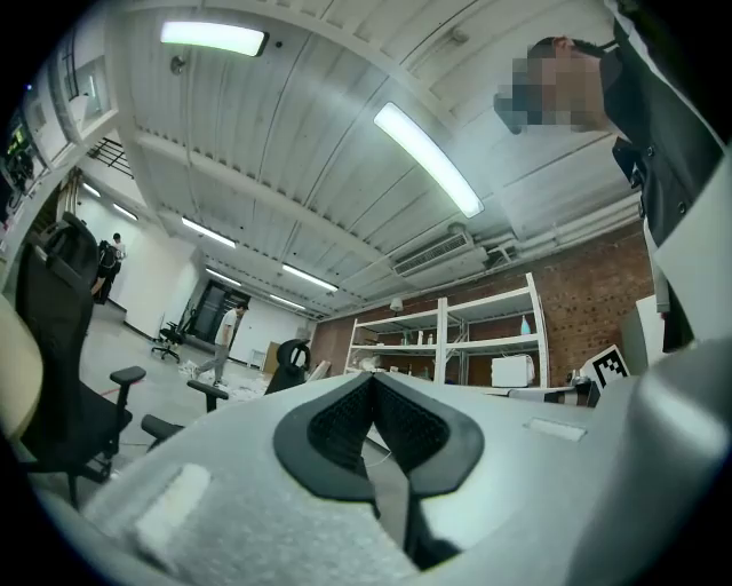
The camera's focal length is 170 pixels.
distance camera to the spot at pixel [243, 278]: 468cm
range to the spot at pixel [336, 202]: 206cm
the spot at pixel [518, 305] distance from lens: 148cm
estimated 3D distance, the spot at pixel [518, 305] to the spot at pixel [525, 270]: 68cm
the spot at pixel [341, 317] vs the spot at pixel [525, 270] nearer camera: The spot at pixel [525, 270]
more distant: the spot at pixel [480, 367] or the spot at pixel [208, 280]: The spot at pixel [208, 280]
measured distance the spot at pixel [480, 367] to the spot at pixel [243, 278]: 615cm
